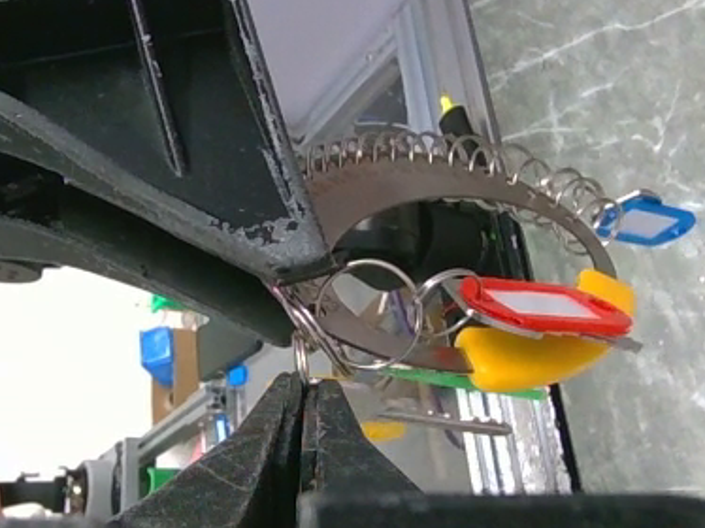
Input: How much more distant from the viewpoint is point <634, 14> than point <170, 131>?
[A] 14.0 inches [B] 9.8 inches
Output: [A]
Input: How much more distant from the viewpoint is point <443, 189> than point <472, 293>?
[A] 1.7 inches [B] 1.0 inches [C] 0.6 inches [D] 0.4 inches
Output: [B]
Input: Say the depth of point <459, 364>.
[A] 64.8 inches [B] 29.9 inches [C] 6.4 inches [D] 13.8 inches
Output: [C]
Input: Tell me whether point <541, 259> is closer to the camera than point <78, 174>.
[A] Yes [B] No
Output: [B]
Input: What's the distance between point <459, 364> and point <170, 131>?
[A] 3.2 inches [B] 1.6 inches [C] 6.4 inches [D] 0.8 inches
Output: [A]
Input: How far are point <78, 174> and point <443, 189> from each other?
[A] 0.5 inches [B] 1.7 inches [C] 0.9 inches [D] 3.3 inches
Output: [D]
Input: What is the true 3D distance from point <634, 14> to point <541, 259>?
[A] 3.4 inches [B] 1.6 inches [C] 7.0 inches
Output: [C]
